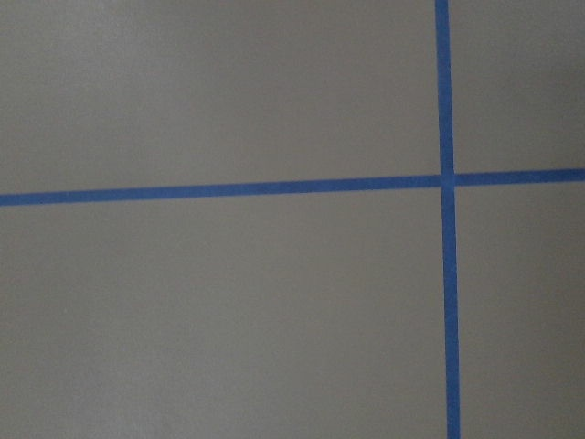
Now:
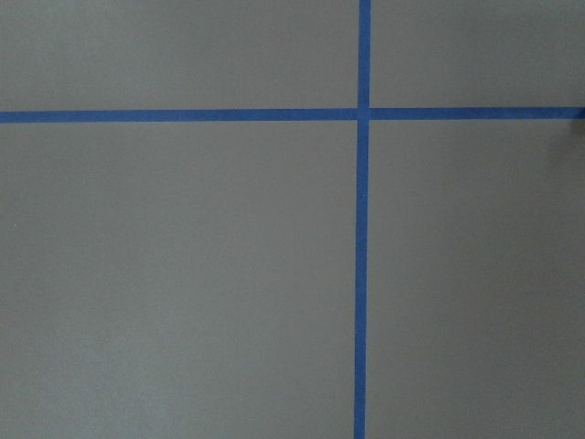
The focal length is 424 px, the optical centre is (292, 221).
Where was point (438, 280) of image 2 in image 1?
[542, 364]
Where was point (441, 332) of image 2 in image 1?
[547, 424]
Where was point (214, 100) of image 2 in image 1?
[281, 171]
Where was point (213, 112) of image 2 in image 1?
[280, 184]
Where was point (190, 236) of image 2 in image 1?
[258, 320]
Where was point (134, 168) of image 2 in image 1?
[196, 247]
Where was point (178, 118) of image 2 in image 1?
[243, 192]
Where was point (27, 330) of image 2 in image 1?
[83, 425]
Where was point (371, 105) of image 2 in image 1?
[456, 171]
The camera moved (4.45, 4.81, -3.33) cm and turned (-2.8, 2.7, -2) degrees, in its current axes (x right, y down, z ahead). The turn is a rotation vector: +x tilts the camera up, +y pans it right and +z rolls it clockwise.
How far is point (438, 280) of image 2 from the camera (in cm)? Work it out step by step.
Match in image 1: (542, 364)
Lens distortion: small
With the camera's turn undone = (542, 364) rotated by (2.8, -2.7, 2) degrees = (508, 346)
Parallax in x = 508 − 438 = 70 px
Pixels from centre = 508 − 292 = 216 px
Depth = (focal length × move right − pixels from centre × move ahead) / parallax = (424 × 4.45 − 216 × (-3.33)) / 70 = (1886.8 − (-719.28)) / 70 = 2606.08 / 70 = 37.2 cm
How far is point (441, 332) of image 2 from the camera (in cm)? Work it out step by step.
Match in image 1: (547, 424)
Lens distortion: small
With the camera's turn undone = (547, 424) rotated by (2.8, -2.7, 2) degrees = (509, 402)
Parallax in y = 402 − 332 = 70 px
Pixels from centre = 402 − 221 = 181 px
Depth = (focal length × move down − pixels from centre × move ahead) / parallax = (424 × 4.81 − 181 × (-3.33)) / 70 = (2039.44 − (-602.73)) / 70 = 2642.17 / 70 = 37.7 cm
